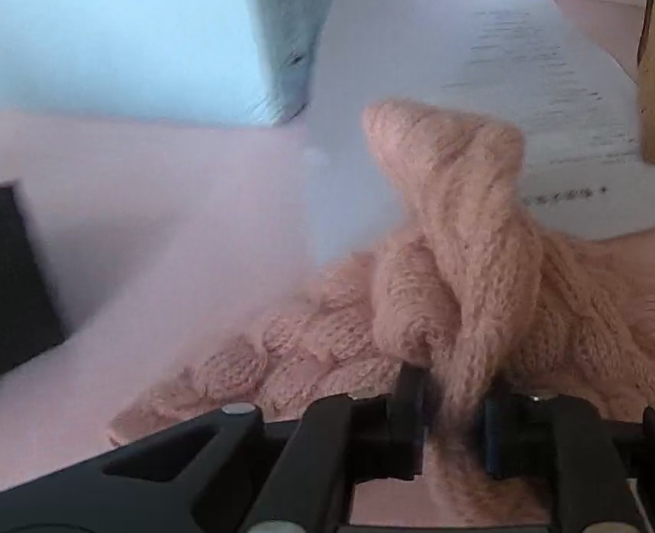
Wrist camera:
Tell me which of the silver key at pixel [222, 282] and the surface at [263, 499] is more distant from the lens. silver key not visible
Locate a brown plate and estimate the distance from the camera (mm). not in frame
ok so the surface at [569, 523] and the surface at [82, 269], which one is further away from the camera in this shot the surface at [82, 269]
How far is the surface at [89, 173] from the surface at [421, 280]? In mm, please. 247 millimeters
